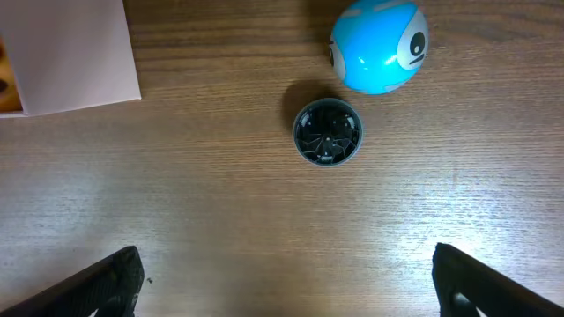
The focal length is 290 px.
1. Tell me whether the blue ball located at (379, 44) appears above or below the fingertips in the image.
above
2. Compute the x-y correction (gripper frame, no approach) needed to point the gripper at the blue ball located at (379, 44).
56 mm to the right; 62 mm up
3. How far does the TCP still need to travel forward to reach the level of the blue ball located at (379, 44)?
about 103 mm
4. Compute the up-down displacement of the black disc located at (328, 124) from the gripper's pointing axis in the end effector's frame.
6 mm up
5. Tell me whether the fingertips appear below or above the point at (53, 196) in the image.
below
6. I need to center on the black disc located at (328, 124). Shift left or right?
right
